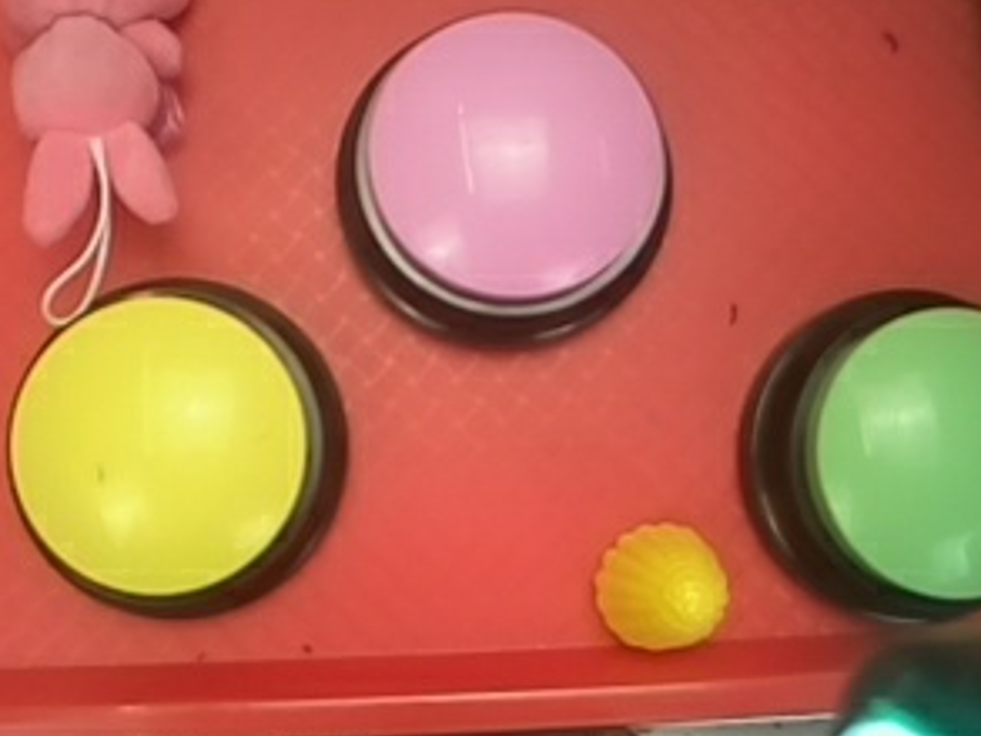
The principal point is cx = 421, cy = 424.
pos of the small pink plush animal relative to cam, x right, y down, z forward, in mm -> [-77, -85, 259]
